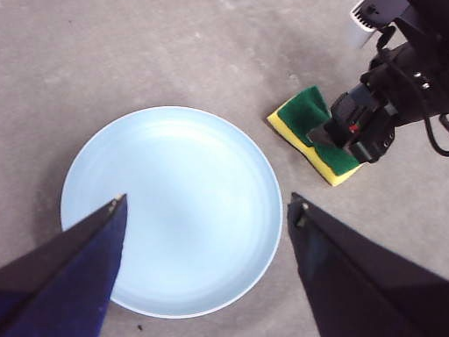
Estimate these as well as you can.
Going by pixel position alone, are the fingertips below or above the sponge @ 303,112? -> below
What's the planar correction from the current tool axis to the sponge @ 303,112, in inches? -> 4.1 to the right, then 2.6 down
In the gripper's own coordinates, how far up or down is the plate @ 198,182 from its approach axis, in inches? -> 4.9 down
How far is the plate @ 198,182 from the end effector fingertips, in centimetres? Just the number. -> 27.7
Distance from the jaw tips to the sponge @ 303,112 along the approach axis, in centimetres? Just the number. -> 30.1
